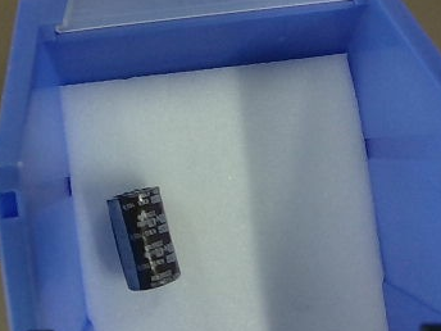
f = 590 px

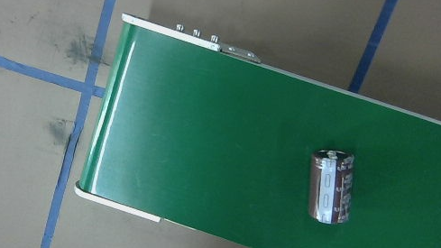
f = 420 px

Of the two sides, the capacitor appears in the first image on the left.
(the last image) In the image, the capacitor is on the right.
